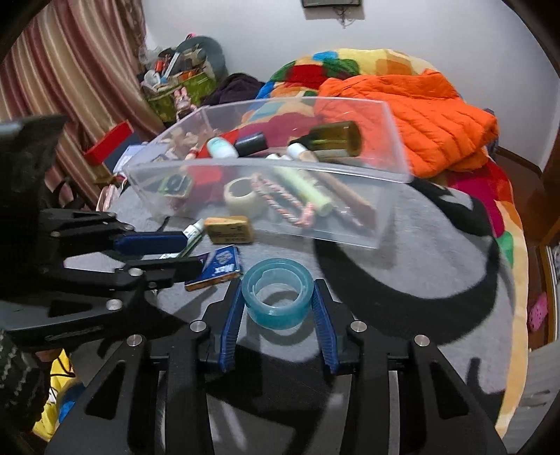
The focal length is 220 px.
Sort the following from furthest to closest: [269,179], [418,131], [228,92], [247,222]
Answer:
1. [228,92]
2. [418,131]
3. [247,222]
4. [269,179]

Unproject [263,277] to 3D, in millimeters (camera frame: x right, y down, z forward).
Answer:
(-7, 26, 123)

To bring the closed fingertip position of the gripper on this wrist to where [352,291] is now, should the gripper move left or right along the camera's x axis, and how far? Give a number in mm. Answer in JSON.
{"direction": "right", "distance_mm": 53}

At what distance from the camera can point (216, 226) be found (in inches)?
6.86

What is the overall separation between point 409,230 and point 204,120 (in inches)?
11.85

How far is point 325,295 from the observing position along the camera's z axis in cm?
10.0

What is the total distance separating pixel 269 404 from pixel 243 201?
14.5 cm

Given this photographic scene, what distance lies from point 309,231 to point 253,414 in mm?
139

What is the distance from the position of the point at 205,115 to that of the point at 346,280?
290 mm

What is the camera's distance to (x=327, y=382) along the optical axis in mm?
104

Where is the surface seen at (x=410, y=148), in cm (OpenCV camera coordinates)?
(25.4, -15.7, 32.6)

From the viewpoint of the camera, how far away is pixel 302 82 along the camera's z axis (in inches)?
24.33

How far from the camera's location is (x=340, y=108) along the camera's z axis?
0.699 feet

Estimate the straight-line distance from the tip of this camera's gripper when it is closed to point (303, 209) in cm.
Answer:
6.1

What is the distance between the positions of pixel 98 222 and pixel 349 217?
18.9 centimetres

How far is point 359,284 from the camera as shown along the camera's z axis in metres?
0.143

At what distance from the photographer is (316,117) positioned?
9.12 inches

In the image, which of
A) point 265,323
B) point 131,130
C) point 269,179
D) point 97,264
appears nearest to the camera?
point 265,323

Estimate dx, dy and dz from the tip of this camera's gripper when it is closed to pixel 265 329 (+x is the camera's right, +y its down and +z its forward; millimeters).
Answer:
(-8, 27, 3)

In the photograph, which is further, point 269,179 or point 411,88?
point 411,88

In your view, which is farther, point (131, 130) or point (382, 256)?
point (131, 130)

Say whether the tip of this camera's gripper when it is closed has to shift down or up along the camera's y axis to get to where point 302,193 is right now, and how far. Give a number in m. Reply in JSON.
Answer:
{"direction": "up", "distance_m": 0.062}

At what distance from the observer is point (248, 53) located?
1280 millimetres

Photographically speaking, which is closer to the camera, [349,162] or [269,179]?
[269,179]

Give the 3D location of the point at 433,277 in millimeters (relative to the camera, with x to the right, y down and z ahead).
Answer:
(122, 35, 132)

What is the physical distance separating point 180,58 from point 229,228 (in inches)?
75.74

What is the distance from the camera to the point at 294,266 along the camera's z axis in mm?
119
